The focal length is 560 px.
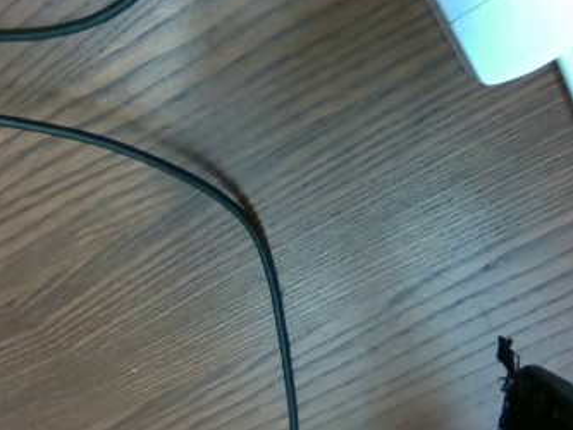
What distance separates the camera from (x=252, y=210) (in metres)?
0.255

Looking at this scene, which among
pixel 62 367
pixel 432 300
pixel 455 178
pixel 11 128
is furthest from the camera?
pixel 62 367

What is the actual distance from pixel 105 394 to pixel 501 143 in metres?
0.242

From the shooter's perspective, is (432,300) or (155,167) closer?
(155,167)

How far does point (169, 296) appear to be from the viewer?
0.278m

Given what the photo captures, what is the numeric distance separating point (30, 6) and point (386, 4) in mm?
141

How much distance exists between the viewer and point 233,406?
31.2cm

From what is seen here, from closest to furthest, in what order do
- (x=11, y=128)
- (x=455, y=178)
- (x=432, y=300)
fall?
(x=11, y=128) < (x=455, y=178) < (x=432, y=300)

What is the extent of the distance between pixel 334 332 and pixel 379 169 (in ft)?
0.298

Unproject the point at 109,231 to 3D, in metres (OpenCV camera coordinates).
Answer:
(-0.085, 0.008, 0.260)

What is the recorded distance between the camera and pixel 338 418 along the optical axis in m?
0.315

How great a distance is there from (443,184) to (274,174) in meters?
0.073

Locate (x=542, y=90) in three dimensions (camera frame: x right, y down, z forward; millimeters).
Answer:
(102, -50, 229)

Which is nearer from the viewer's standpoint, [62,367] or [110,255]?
[110,255]

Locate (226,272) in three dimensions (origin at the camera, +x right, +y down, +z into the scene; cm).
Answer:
(-3.0, 2.8, 27.1)

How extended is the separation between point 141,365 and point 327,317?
10.4 cm

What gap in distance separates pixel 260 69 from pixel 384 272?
0.369 ft

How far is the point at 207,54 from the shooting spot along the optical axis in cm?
22.1

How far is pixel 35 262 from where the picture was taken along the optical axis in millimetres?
269

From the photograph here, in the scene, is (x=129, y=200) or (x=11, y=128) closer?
(x=11, y=128)

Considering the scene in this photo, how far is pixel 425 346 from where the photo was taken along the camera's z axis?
0.291 m

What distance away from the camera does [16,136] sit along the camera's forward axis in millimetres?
238

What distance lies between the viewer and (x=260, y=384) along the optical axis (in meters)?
0.304
